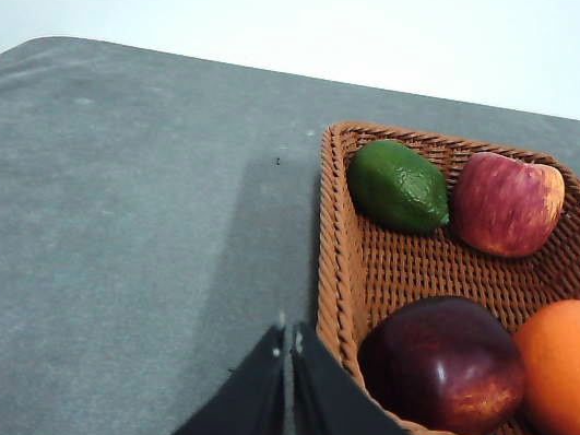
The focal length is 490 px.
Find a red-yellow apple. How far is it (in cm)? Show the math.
Position in the image: (506, 200)
Endpoints: (495, 253), (516, 161)
Span in the image = sqrt((516 - 495)**2 + (253 - 161)**2) = 94 px
Actual span ~ 6.4 cm
Depth = focal length * actual span / span in the image = 490 * 6.4 / 94 = 33.4 cm
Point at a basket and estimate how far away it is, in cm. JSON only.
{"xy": [375, 269], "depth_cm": 33.5}
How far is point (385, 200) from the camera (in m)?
0.357
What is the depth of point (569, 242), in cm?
34.7
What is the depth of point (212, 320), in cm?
28.7
